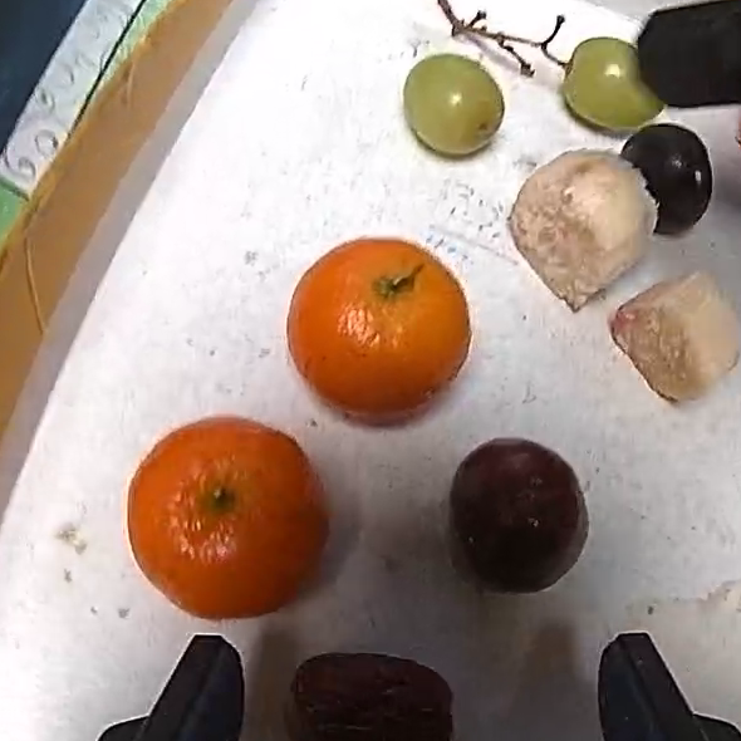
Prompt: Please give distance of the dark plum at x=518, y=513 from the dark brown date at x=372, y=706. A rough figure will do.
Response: 4 centimetres

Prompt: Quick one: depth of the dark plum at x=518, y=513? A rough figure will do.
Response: 14 centimetres

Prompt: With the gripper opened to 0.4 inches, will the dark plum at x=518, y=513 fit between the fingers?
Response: nope

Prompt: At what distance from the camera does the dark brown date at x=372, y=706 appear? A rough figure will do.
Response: 13 centimetres

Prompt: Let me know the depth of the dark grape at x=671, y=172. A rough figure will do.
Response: 17 centimetres

